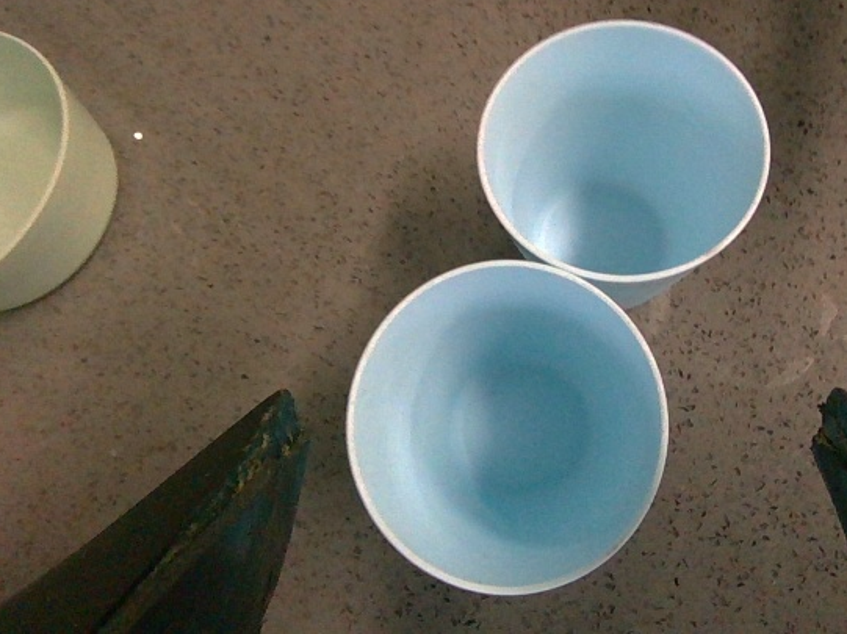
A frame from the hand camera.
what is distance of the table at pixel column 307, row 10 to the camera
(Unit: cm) approximately 28.8 cm
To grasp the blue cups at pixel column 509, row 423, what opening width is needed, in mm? approximately 73 mm
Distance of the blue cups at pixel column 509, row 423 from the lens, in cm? approximately 22.5 cm
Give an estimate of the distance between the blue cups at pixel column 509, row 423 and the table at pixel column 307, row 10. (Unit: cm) approximately 20.8 cm
